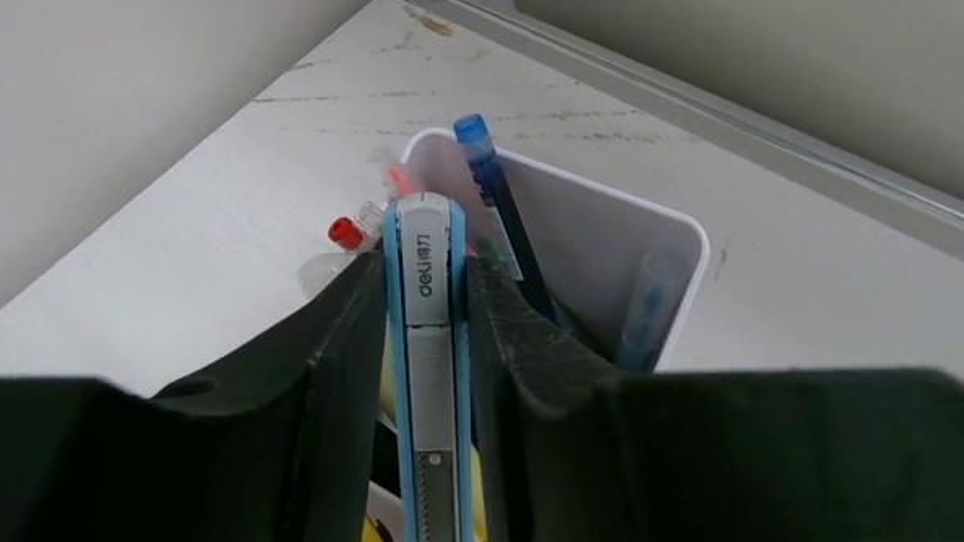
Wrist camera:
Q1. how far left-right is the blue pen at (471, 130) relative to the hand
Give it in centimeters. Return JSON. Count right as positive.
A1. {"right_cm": 1.2}

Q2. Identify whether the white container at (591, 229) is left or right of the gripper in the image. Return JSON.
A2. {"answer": "right"}

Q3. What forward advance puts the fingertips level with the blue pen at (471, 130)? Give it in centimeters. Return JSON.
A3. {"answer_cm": 5.0}

